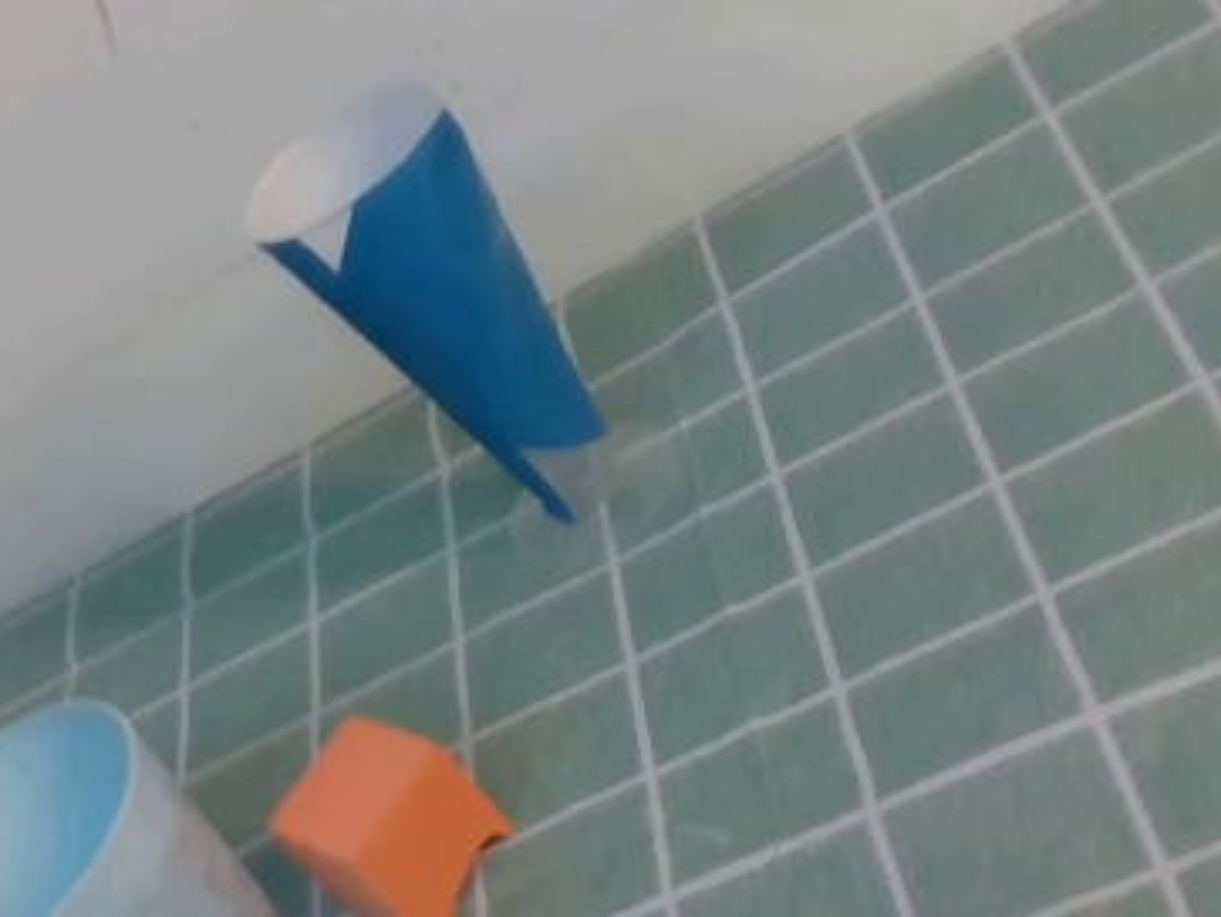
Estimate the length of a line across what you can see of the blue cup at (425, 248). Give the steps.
True size: about 10.8 cm
Opposite edges: (312, 135), (603, 426)
Apparent size = sqrt((603 - 312)^2 + (426 - 135)^2) = 412 px
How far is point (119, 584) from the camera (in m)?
0.660
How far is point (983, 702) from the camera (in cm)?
43.8
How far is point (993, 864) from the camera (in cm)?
41.1
